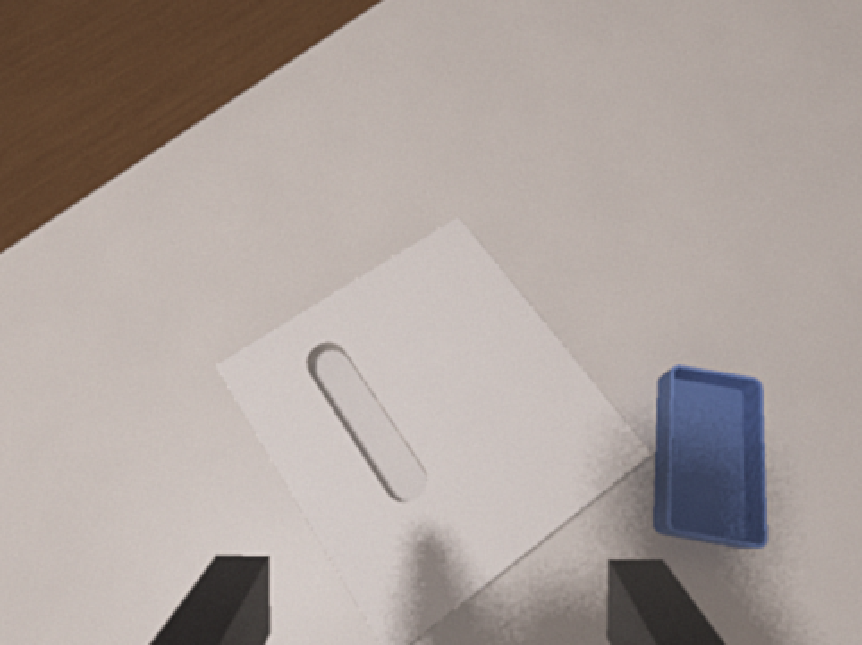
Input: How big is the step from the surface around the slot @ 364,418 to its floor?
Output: About 1.3 centimetres.
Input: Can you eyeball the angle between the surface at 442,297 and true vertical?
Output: About 90°.
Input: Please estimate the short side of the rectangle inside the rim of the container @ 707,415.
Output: About 4.0 centimetres.
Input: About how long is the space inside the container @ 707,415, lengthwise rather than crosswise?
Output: About 7.4 centimetres.
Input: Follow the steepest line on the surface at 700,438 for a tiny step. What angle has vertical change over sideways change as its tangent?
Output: About 0°.
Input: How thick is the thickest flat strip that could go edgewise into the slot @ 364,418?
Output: About 2.0 centimetres.
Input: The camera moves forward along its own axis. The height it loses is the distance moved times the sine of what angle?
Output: About 70°.
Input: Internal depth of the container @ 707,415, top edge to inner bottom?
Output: About 1.7 centimetres.
